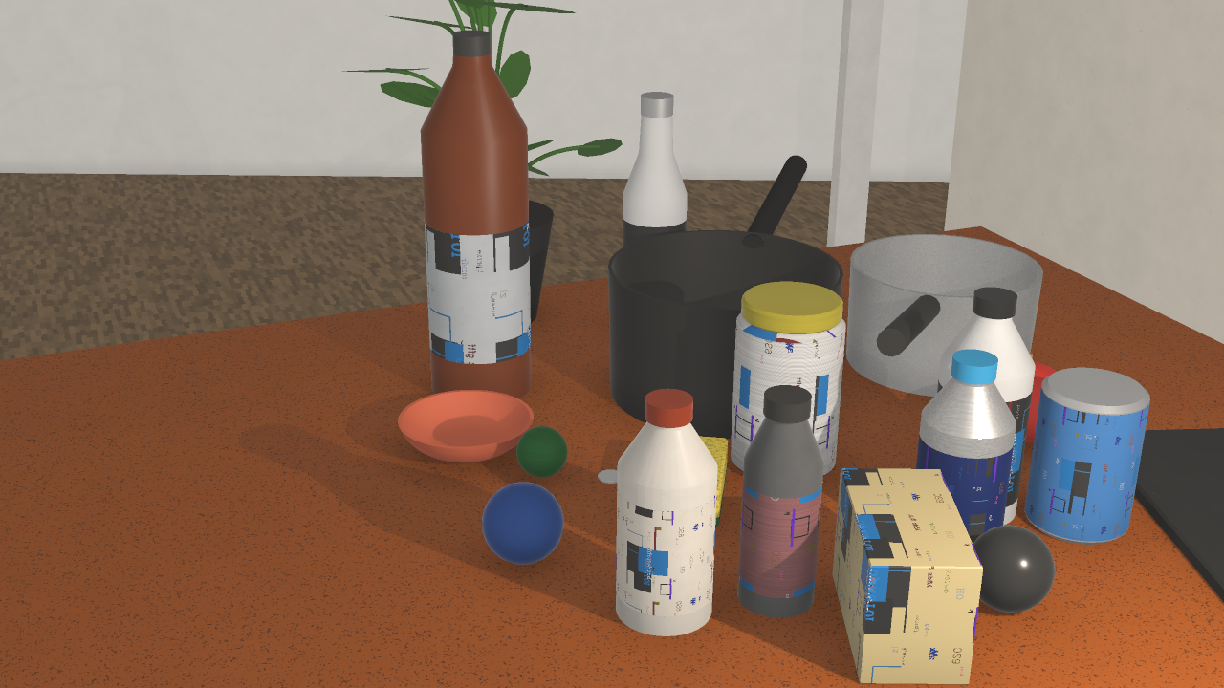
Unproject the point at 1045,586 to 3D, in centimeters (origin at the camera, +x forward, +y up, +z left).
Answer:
(93.4, -15.6, -28.0)

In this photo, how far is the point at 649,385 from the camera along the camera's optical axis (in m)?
1.20

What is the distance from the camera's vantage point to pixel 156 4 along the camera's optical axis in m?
3.95

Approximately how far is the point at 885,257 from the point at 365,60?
287.4 centimetres

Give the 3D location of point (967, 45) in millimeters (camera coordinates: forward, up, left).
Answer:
(2942, 607, -722)

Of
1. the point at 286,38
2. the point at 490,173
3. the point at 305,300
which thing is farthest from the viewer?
the point at 286,38

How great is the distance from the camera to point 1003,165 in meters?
2.89

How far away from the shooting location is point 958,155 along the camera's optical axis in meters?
3.02

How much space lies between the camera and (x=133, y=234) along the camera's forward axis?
143.29 inches

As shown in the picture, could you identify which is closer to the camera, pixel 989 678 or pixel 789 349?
pixel 989 678

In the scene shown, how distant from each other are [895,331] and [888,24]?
3.05 meters

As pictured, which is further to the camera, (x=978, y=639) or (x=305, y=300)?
(x=305, y=300)

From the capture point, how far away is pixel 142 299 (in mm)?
3225

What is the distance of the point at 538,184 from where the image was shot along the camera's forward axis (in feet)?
13.35

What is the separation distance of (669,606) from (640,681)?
57 mm

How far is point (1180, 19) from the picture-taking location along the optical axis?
7.876 feet

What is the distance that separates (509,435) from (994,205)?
198.7cm
